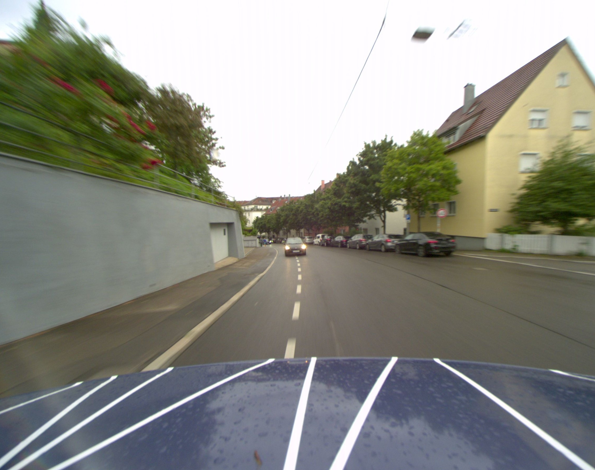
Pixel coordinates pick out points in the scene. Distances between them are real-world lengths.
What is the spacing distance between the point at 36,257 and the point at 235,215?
1232cm

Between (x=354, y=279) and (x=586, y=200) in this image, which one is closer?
(x=354, y=279)

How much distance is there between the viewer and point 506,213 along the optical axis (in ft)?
48.0

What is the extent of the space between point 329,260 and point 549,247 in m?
11.8

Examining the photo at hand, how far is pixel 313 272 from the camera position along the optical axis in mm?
10620

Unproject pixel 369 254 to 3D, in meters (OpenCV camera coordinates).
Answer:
(5.37, 1.43, 17.30)

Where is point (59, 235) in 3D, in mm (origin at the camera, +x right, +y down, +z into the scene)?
(-4183, 6, 4560)

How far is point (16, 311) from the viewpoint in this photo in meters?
3.81

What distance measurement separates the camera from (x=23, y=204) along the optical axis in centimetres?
408

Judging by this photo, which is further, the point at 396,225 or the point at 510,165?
the point at 396,225

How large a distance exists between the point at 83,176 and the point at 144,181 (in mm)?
2286

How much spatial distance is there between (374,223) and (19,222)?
107ft

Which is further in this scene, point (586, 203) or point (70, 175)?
point (586, 203)

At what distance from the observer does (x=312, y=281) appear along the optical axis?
8630 millimetres

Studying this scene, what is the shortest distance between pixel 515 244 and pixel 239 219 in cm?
1728

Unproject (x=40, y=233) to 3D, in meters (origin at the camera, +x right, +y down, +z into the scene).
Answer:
(-4.20, -0.03, 4.26)

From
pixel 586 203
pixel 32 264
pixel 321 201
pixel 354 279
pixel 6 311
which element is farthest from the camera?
pixel 321 201

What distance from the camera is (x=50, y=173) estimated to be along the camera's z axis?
4.48 m

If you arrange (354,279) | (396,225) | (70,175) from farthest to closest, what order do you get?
(396,225) → (354,279) → (70,175)

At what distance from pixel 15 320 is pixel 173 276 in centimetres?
398

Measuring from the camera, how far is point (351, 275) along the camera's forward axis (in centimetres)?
925

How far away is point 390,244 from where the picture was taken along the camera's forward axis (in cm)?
1737

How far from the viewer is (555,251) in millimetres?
11669
